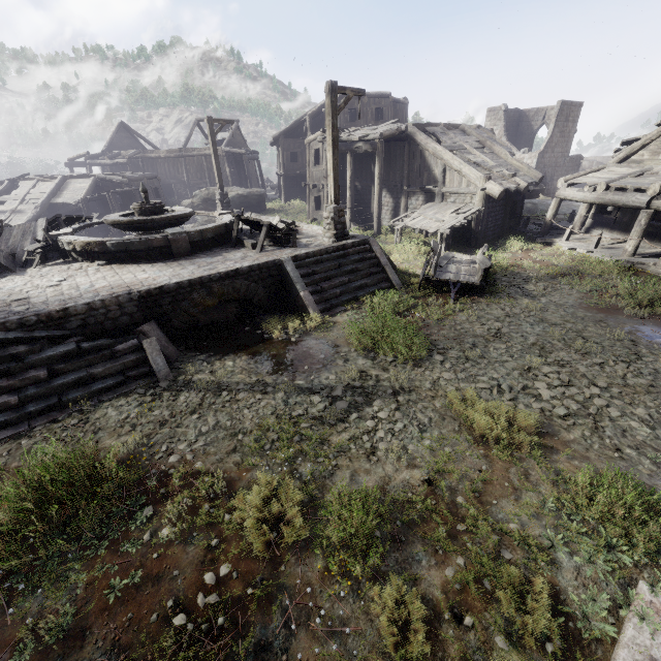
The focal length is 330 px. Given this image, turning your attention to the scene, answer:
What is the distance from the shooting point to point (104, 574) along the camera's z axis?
3922 mm

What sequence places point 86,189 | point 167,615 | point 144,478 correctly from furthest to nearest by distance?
point 86,189 → point 144,478 → point 167,615

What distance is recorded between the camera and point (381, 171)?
59.0 feet

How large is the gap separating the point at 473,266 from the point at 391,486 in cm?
937

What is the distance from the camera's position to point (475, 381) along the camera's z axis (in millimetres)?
6969

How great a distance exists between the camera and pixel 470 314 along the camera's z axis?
31.5 feet

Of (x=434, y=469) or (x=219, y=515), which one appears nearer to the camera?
(x=219, y=515)

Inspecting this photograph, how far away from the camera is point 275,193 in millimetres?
46125

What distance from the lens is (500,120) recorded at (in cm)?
3181

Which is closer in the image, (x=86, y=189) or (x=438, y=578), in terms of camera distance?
(x=438, y=578)

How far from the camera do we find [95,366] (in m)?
7.09

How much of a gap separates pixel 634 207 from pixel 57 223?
22923 millimetres

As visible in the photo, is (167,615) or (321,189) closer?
(167,615)

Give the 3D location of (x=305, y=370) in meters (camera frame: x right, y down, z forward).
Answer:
(-0.58, 0.91, 7.54)

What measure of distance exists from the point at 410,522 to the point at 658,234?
56.6ft

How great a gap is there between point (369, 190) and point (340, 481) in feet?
67.1

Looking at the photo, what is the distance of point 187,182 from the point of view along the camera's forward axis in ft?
118

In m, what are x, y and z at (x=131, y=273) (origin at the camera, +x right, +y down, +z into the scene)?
(-5.71, -1.65, 9.49)

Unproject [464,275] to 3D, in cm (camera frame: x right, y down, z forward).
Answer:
(452, -187, 1118)

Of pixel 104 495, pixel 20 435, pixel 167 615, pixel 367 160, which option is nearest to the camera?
pixel 167 615

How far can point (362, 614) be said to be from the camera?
3.63 meters

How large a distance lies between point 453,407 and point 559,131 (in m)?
36.7

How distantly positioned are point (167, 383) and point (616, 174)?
1963 cm
